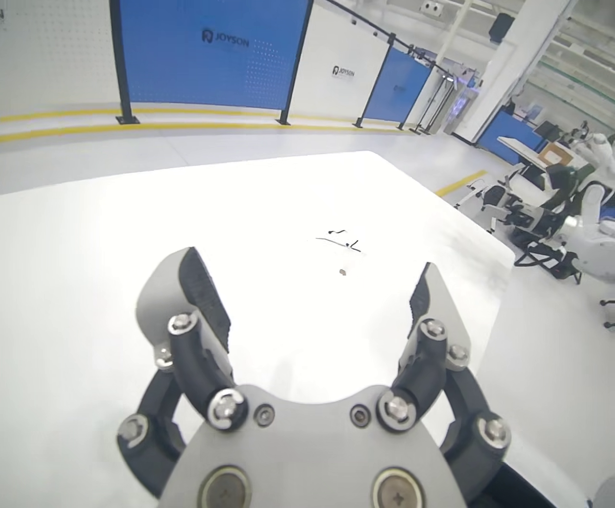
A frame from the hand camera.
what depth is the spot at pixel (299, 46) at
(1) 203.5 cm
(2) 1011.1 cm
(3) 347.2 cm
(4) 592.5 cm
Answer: 1
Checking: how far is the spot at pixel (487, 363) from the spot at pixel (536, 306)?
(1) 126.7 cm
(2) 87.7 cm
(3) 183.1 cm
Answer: 2
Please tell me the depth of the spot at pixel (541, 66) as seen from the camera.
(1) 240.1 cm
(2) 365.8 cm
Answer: 2
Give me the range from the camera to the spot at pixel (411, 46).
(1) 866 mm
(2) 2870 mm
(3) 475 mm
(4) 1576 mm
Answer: 2
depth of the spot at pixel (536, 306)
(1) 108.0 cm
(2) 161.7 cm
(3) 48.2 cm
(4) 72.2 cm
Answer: 2
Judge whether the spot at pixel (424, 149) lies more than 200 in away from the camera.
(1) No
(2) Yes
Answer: 1
